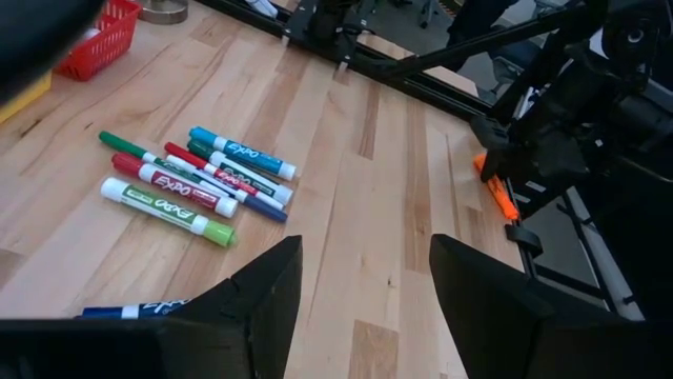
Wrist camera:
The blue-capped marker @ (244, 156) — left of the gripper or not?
Yes.
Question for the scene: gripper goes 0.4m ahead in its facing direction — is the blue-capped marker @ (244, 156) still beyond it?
No.
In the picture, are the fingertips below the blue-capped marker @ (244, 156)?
Yes.
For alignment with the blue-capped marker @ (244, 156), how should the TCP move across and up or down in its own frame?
0.114m to the left, 0.035m down.
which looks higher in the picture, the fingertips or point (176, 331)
The fingertips.
